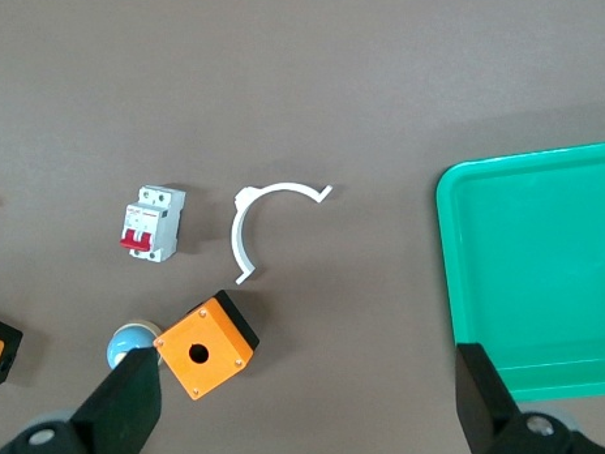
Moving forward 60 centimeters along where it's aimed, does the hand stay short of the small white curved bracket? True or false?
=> False.
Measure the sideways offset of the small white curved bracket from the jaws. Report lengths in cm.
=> 8.7 centimeters to the left.
